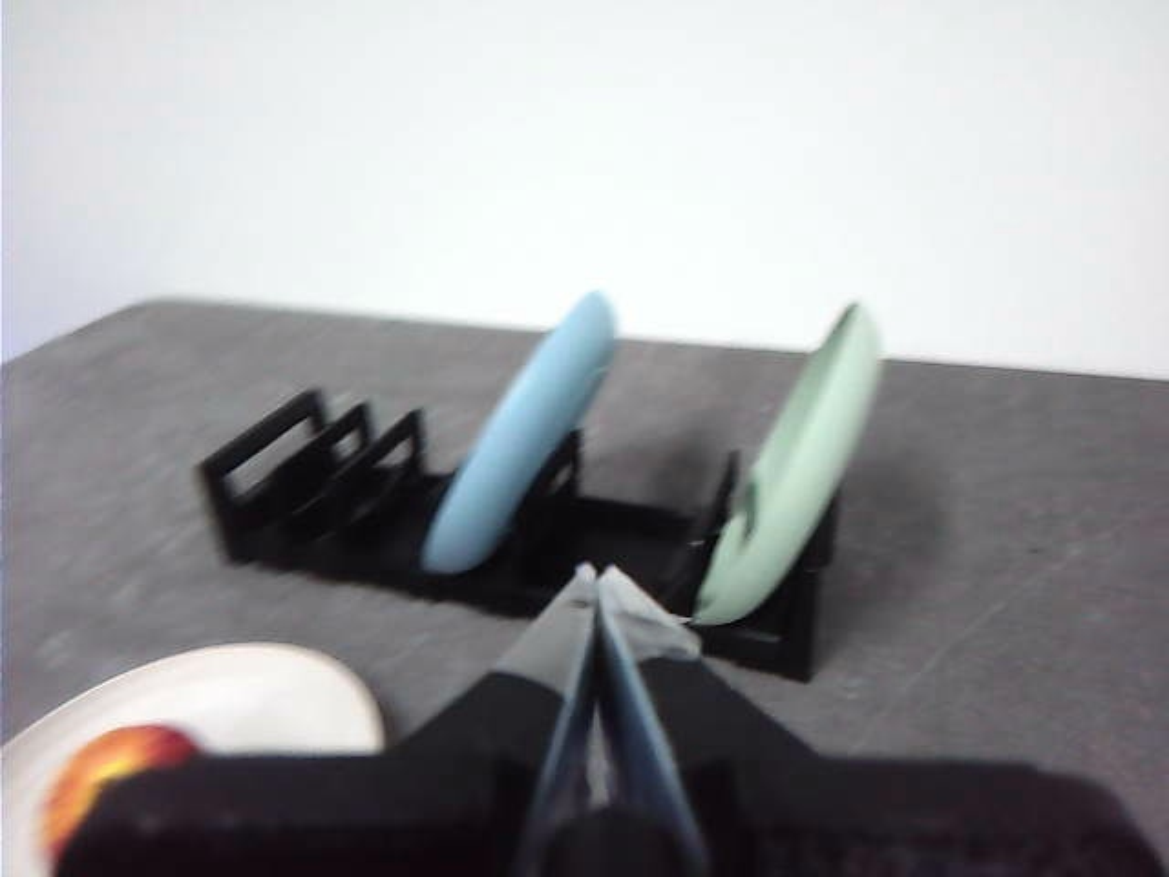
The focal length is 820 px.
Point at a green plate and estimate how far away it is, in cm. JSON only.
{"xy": [795, 466], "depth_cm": 38.2}
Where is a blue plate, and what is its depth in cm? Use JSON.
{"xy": [532, 430], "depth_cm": 41.9}
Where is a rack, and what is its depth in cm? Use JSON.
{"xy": [331, 483], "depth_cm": 51.7}
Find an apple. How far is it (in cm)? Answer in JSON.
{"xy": [110, 757], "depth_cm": 35.1}
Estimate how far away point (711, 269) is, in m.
0.814
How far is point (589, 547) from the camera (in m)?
0.559
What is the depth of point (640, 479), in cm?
64.2
